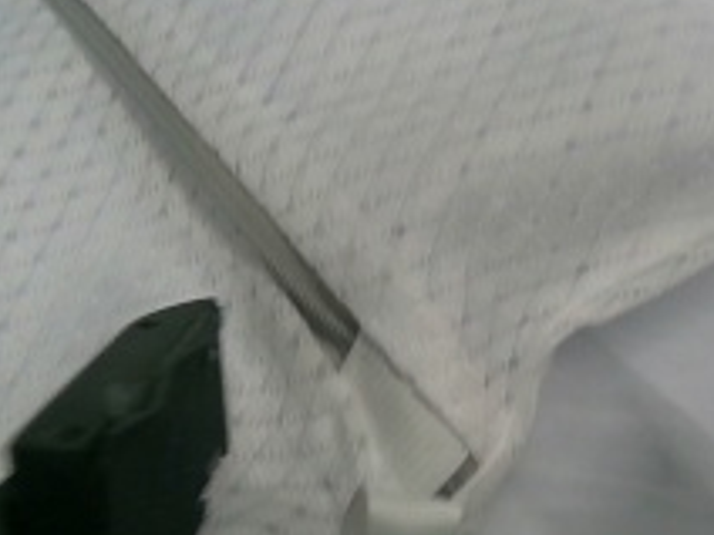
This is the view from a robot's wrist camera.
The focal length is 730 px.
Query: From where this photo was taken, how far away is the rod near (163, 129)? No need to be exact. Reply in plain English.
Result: 6 in from the camera.
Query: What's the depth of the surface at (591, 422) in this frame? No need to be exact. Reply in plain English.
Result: 5 in.
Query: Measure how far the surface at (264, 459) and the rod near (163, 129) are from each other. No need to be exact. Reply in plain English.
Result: I'd say 3 in.
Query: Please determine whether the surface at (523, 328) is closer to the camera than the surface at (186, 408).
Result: No.
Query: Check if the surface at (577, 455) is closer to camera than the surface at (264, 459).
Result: No.
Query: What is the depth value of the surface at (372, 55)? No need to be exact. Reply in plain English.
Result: It's 6 in away.
